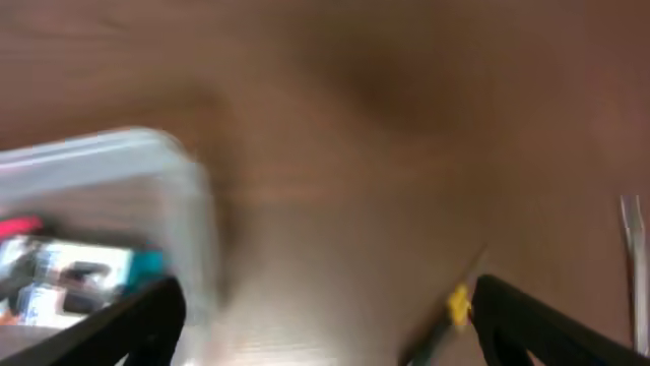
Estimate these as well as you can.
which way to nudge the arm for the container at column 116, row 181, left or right Left
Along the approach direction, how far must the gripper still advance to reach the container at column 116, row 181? Approximately 24 cm
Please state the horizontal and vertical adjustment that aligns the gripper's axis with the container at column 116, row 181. 22 cm left; 7 cm down
